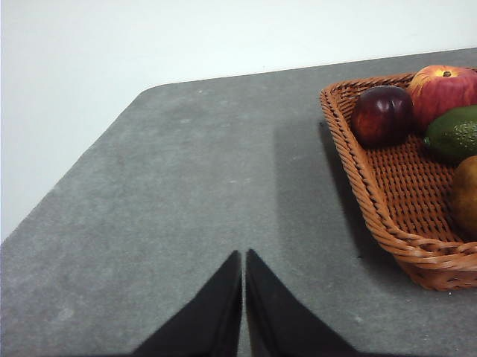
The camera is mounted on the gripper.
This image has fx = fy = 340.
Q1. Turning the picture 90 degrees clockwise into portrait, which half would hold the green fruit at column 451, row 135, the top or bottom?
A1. Bottom

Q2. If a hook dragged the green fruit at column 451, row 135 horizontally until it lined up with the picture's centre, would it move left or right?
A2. Left

